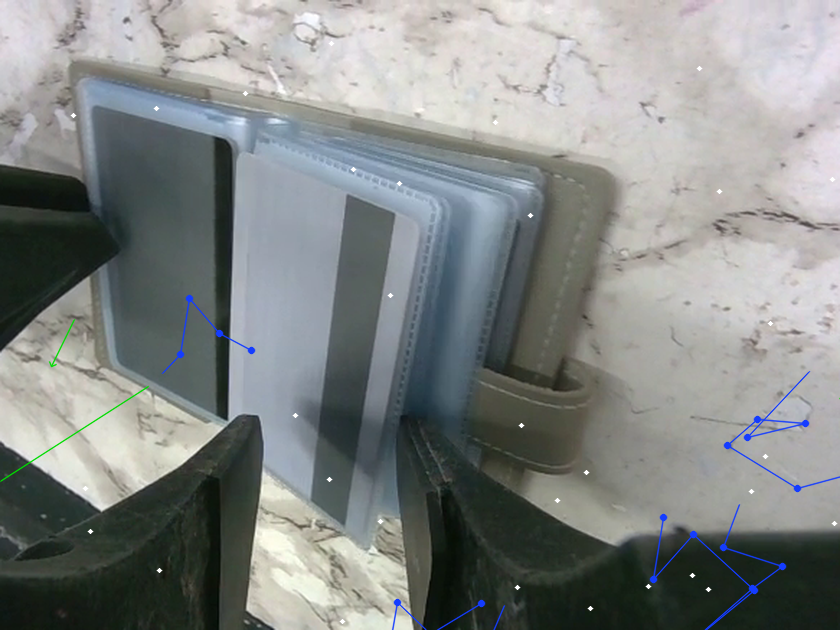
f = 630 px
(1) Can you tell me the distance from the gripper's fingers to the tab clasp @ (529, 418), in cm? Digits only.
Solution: 4.6
